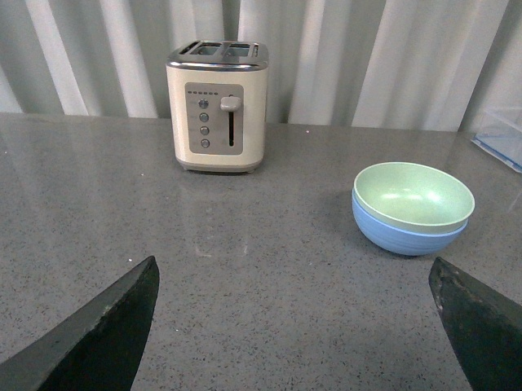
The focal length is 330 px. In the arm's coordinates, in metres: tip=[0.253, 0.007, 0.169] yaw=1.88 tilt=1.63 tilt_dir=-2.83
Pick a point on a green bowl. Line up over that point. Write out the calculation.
Green bowl: at (413, 197)
Spot straight below the gripper: below the image
Offset right in the image ≈ 0.207 m
Offset up in the image ≈ 0.320 m
Image right, in the arm's axes = (cos(yaw), sin(yaw)) = (cos(1.88), sin(1.88)) = (-0.304, 0.953)
Image up, in the arm's axes = (-sin(yaw), cos(yaw)) = (-0.953, -0.304)
Move = offset right × image right + offset up × image up = 0.207 × (-0.304, 0.953) + 0.320 × (-0.953, -0.304) = (-0.368, 0.100) m
New position = tip + move = (0.253, 0.007) + (-0.368, 0.100) = (-0.115, 0.107) m
Length of the move = √((-0.368)² + 0.100²) = 0.381 m
Lined up to begin with (within 0.02 m)? 0.381 ≥ 0.02, so no
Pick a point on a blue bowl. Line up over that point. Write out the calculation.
Blue bowl: at (397, 240)
Spot straight below the gripper: below the image
Offset right in the image ≈ 0.147 m
Offset up in the image ≈ 0.220 m
Image right, in the arm's axes = (cos(yaw), sin(yaw)) = (cos(1.88), sin(1.88)) = (-0.304, 0.953)
Image up, in the arm's axes = (-sin(yaw), cos(yaw)) = (-0.953, -0.304)
Move = offset right × image right + offset up × image up = 0.147 × (-0.304, 0.953) + 0.220 × (-0.953, -0.304) = (-0.254, 0.073) m
New position = tip + move = (0.253, 0.007) + (-0.254, 0.073) = (-0.001, 0.080) m
Length of the move = √((-0.254)² + 0.073²) = 0.264 m
Lined up to begin with (within 0.02 m)? 0.264 ≥ 0.02, so no
